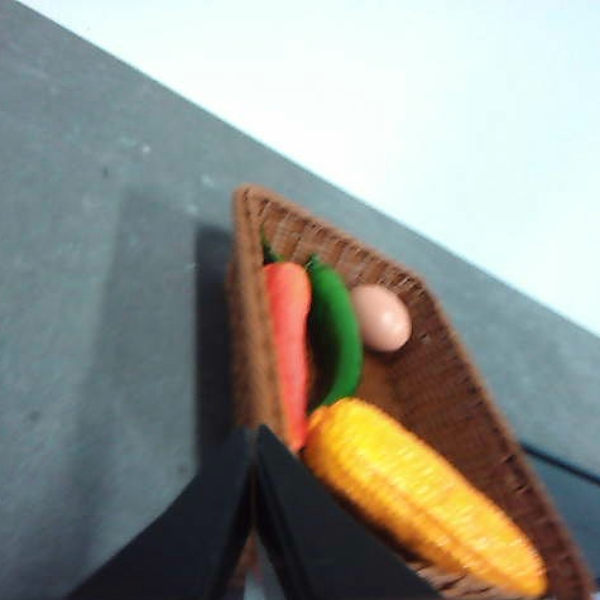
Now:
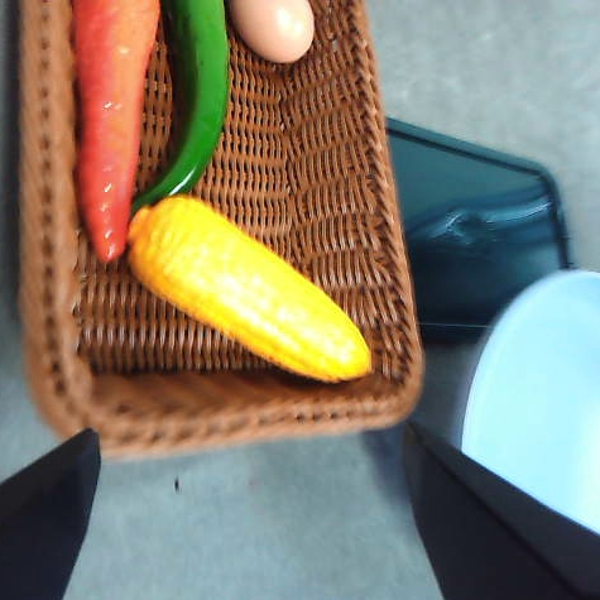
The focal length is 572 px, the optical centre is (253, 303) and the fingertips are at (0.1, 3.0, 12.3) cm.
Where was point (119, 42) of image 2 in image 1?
[291, 301]
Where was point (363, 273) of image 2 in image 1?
[504, 502]
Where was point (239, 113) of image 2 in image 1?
[363, 379]
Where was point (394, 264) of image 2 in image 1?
[535, 490]
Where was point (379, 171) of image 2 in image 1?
[492, 417]
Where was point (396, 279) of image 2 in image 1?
[541, 504]
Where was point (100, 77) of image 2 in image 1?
[279, 321]
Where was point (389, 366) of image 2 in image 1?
[561, 591]
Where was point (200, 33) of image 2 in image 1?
[339, 312]
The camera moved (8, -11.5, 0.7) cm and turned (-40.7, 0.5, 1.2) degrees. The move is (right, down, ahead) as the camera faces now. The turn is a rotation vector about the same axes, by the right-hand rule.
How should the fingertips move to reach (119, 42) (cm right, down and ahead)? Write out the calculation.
Match in image 1: (291, 301)
Lens distortion: small
Without the rotation = (291, 301) rotated by (40.7, -0.5, -1.2) degrees = (292, -193)
Shift in y = -193 − 42 = -235 px
Pixels from centre = -193 − 303 = -496 px
Depth = (focal length × move down − pixels from centre × move ahead) ÷ shift = (572 × (-11.5) − (-496) × 0.7) ÷ (-235) = (-6578 − (-347.2)) ÷ (-235) = -6230.8 ÷ (-235) = 26.5 cm
Right of the camera = (x − centre x) × depth ÷ focal length = (119 − 253) × 26.5 ÷ 572 = -6.2 cm
Down from the camera = (y − centre y) × depth ÷ focal length = (42 − 303) × 26.5 ÷ 572 = -12.1 cm
From the fingertips = (right, down, depth) − fingertips = (-6.2, -12.1, 26.5) − (0.1, 3.0, 12.3) = (-6.3, -15.1, 14.2) cm
Between the fingers? no
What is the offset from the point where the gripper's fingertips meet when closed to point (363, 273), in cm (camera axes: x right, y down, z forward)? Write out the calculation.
Match in image 1: (504, 502)
Lens distortion: small
Without the rotation = (504, 502) rotated by (40.7, -0.5, -1.2) degrees = (502, 72)
Shift in y = 72 − 273 = -201 px
Pixels from centre = 72 − 303 = -231 px
Depth = (focal length × move down − pixels from centre × move ahead) ÷ shift = (572 × (-11.5) − (-231) × 0.7) ÷ (-201) = (-6578 − (-161.7)) ÷ (-201) = -6416.3 ÷ (-201) = 31.9 cm
Right of the camera = (x − centre x) × depth ÷ focal length = (363 − 253) × 31.9 ÷ 572 = 6.1 cm
Down from the camera = (y − centre y) × depth ÷ focal length = (273 − 303) × 31.9 ÷ 572 = -1.7 cm
From the fingertips = (right, down, depth) − fingertips = (6.1, -1.7, 31.9) − (0.1, 3.0, 12.3) = (6.0, -4.7, 19.6) cm
Between the fingers? no
